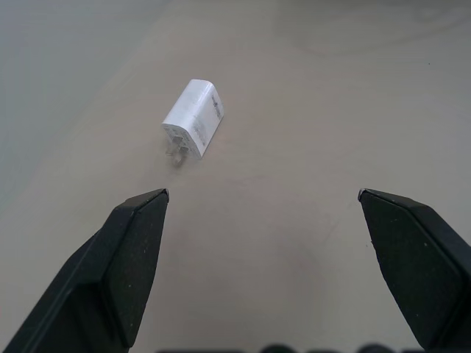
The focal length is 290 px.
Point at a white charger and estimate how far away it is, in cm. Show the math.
Pixel: (193, 119)
Opposite edges: (172, 155), (215, 88)
Size in pixels = √((215 − 172)² + (155 − 88)²) = 80 px
Actual size ≈ 6.1 cm
Distance = focal length × actual size / size in pixels = 290 × 6.1 / 80 = 22.1 cm
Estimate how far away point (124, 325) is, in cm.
6.6
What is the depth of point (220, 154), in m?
0.22
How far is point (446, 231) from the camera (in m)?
0.07
